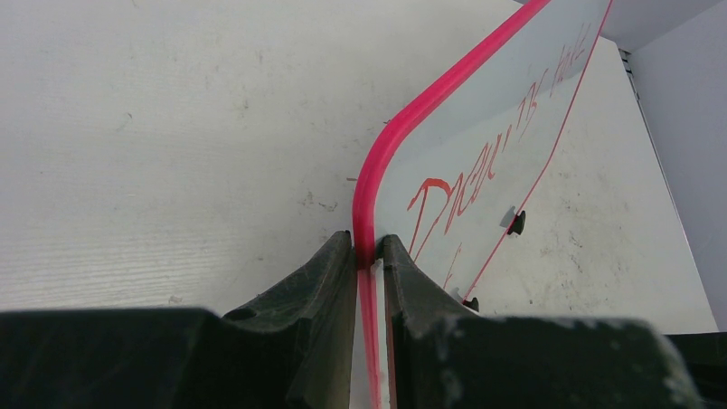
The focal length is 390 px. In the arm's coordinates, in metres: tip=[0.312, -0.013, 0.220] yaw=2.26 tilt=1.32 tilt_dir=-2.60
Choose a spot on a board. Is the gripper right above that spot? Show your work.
Board: pixel (456, 162)
Going straight down, the gripper lands at: (243, 300)
Error right in the picture ≈ 0.042 m
Error up in the picture ≈ 0.043 m
Picture right, in the arm's axes = (cos(yaw), sin(yaw)) = (cos(2.26), sin(2.26)) = (-0.636, 0.772)
Picture up, in the arm's axes = (-sin(yaw), cos(yaw)) = (-0.772, -0.636)
Move = error right * picture right + error up * picture up = 0.042 * (-0.636, 0.772) + 0.043 * (-0.772, -0.636) = (-0.060, 0.005) m
New position = tip + move = (0.312, -0.013) + (-0.060, 0.005) = (0.252, -0.008) m
Distance to move = sqrt((-0.060)^2 + 0.005^2) = 0.060 m
Lined up (within 0.02 m)? 0.060 >= 0.02, so no
